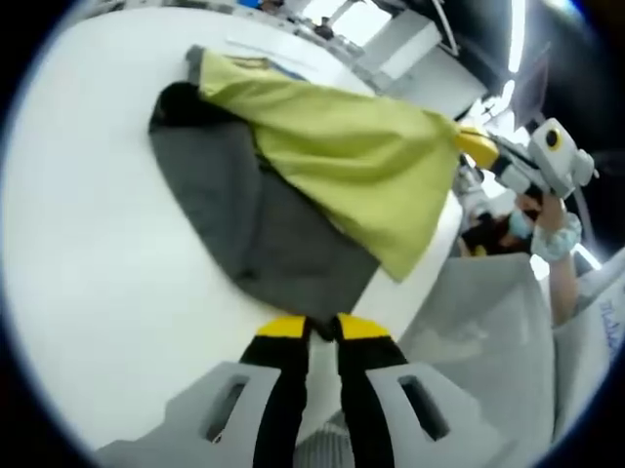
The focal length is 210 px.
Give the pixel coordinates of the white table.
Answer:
(88, 253)

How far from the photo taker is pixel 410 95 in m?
3.602

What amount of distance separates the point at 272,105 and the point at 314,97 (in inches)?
1.36

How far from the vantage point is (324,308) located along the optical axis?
4.97 inches

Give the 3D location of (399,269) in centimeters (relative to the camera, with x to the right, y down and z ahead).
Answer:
(7.7, 4.0, 19.1)

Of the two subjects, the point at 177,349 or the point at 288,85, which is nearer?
the point at 177,349

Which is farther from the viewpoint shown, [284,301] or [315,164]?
[315,164]

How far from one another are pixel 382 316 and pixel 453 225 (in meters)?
0.431

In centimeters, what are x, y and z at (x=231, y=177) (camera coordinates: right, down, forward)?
(-6.0, -3.4, 12.8)

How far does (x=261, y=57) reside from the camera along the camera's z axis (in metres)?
0.293

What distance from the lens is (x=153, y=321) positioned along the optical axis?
2.73 inches

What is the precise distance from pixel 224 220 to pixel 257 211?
0.90 inches

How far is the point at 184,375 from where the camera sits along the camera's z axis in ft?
0.212

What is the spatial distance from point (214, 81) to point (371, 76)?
3.655 m

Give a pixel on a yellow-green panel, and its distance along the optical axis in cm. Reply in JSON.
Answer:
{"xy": [352, 156], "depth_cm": 16.4}

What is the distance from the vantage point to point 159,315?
0.239ft

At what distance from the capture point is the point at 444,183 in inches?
6.90

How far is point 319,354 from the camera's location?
113 mm

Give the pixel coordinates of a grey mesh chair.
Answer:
(479, 331)

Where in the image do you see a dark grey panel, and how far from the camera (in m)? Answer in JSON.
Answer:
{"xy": [244, 214], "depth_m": 0.123}

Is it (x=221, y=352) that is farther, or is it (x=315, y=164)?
(x=315, y=164)
